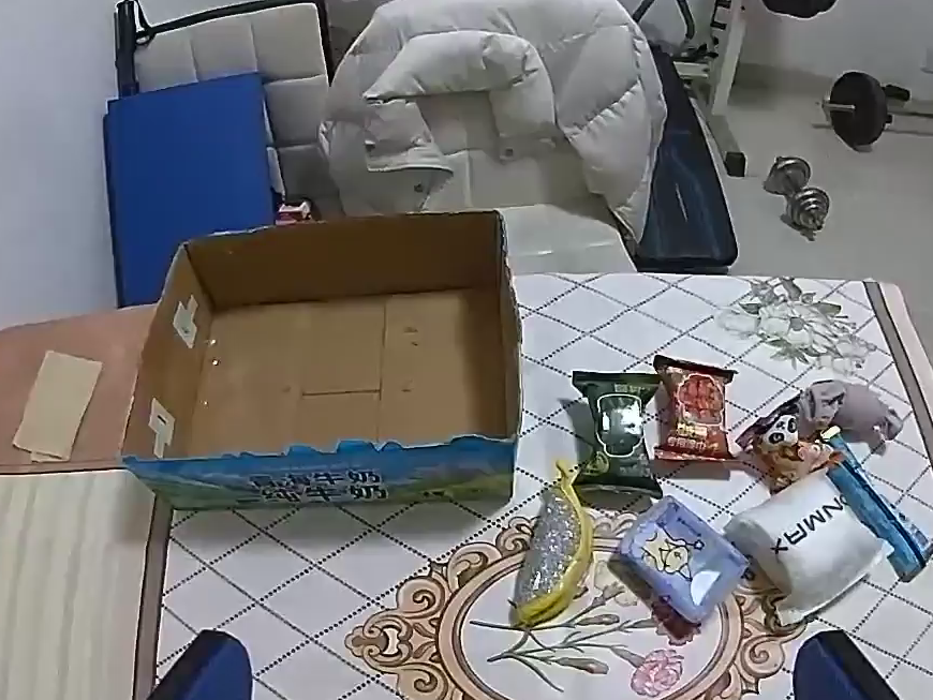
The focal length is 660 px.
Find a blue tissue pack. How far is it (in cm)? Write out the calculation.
Pixel: (679, 556)
Endpoints: (649, 598), (710, 525)
Apparent size = sqrt((710 - 649)**2 + (598 - 525)**2) = 95 px
Physical size ~ 7.7 cm
Distance = focal length * physical size / apparent size = 660 * 7.7 / 95 = 53.5 cm
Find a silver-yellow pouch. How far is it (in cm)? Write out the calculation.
Pixel: (552, 546)
Endpoints: (537, 625), (577, 493)
Apparent size = sqrt((577 - 537)**2 + (625 - 493)**2) = 138 px
Physical size ~ 11.0 cm
Distance = focal length * physical size / apparent size = 660 * 11.0 / 138 = 52.6 cm
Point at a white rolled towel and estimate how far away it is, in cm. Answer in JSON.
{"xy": [810, 546], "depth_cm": 48.9}
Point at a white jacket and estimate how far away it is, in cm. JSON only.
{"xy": [497, 101], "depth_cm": 95.3}
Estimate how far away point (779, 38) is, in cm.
193.2
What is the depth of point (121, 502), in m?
0.547
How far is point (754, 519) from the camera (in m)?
0.514
